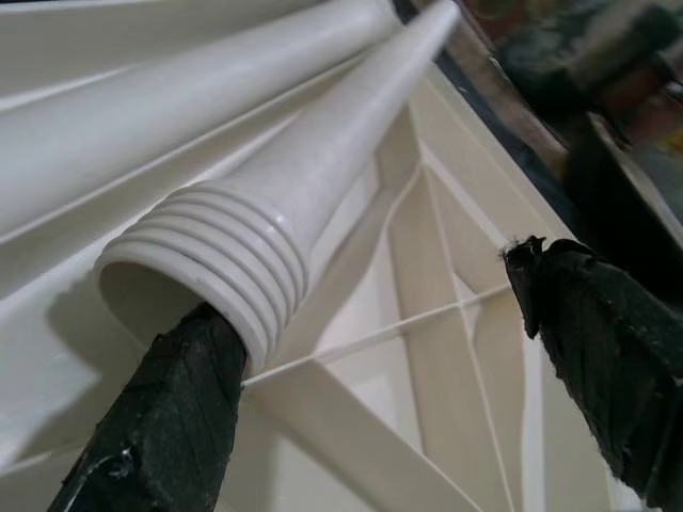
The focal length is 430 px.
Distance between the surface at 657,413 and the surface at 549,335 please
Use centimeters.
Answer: 2.9 centimetres
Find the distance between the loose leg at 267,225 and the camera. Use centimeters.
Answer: 9.0 centimetres
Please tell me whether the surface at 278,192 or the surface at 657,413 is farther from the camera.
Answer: the surface at 278,192
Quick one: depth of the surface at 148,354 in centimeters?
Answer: 7.1 centimetres
